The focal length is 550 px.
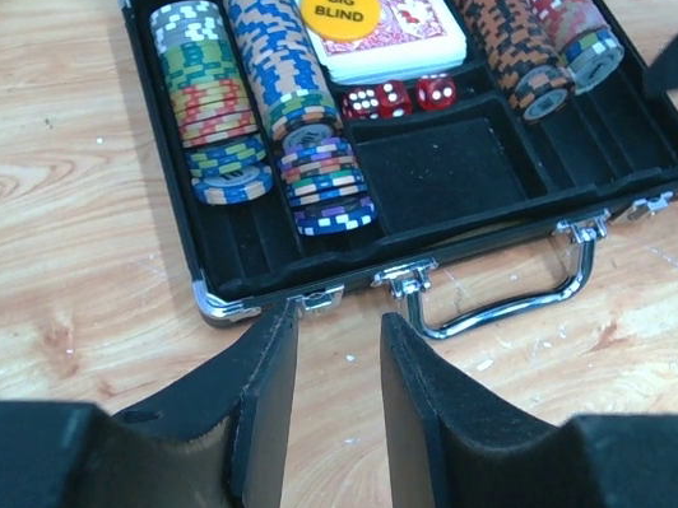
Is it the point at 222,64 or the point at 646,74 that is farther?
the point at 222,64

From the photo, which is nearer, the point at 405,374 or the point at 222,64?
the point at 405,374

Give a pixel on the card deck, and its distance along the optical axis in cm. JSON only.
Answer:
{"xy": [404, 37], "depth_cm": 32.7}

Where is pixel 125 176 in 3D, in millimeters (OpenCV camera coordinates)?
(-117, -43, 301)

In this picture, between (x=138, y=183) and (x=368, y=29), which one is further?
(x=368, y=29)

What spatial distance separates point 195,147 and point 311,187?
0.06 metres

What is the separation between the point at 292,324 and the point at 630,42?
325 mm

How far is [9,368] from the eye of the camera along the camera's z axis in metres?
0.25

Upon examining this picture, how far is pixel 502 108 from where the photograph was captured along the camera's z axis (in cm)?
32.2

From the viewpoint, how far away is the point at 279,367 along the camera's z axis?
10.4cm

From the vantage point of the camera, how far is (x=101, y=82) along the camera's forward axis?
32.4 centimetres

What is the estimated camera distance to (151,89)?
0.944 feet

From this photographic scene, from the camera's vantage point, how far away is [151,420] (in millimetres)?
70

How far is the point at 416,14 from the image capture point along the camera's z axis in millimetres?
335

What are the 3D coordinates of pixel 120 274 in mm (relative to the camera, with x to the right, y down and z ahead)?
(-111, 10, 279)

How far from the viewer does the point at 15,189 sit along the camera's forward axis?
290mm

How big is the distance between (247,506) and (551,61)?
312mm

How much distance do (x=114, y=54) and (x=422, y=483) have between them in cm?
33.9
